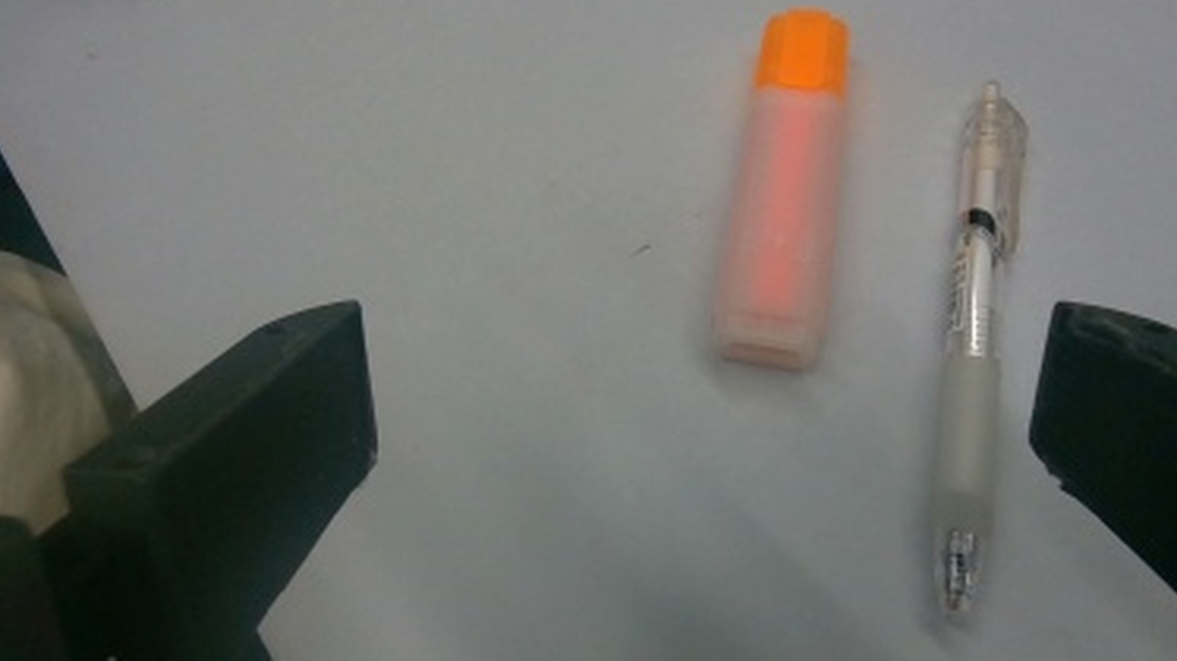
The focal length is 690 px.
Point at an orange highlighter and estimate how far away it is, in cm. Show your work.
Pixel: (785, 190)
Edges: (736, 182), (840, 193)
Apparent size = √((840 - 736)² + (193 - 182)²) = 105 px
Real size ≈ 2.6 cm
Distance = focal length · real size / apparent size = 690 · 2.6 / 105 = 17.1 cm
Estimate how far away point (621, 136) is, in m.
0.205
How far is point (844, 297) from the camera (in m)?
0.170
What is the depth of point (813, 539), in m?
0.139
